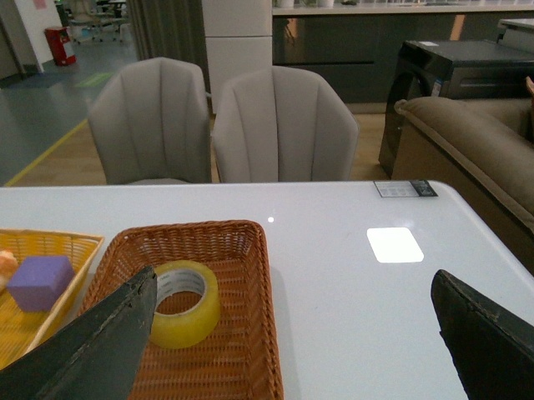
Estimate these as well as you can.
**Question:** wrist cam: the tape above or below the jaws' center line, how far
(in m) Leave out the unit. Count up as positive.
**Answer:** -0.272

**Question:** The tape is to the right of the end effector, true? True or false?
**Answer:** False.

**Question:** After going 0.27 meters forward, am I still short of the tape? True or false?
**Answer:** False.

